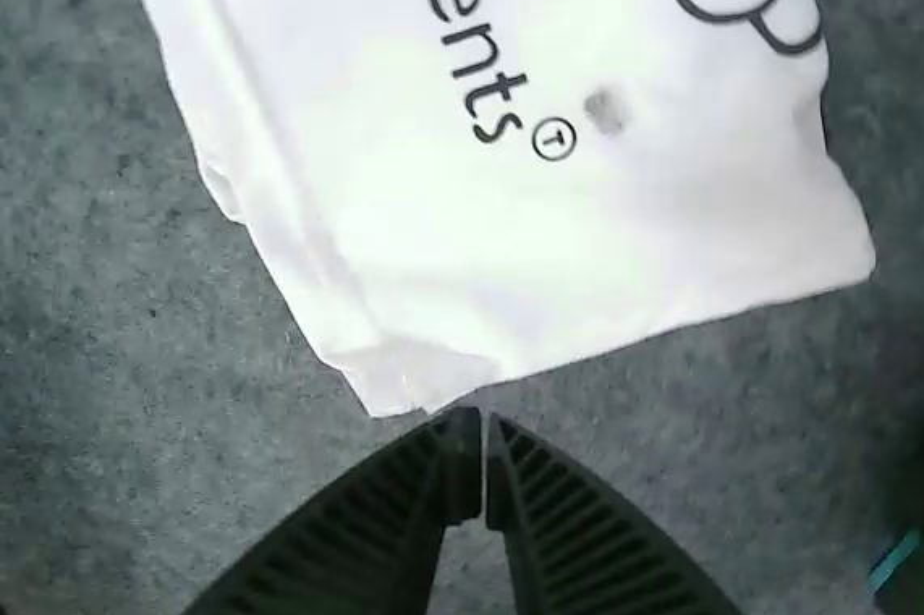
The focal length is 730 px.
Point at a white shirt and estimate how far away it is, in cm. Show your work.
Location: (486, 182)
Endpoints: (215, 201), (819, 17)
Apparent size = √((819 − 215)² + (201 − 17)²) = 631 px
Real size ≈ 18.4 cm
Depth = focal length × real size ÷ apparent size = 730 × 18.4 ÷ 631 = 21.3 cm
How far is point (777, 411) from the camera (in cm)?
25.0
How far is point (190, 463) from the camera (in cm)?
25.6
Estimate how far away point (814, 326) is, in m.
0.241
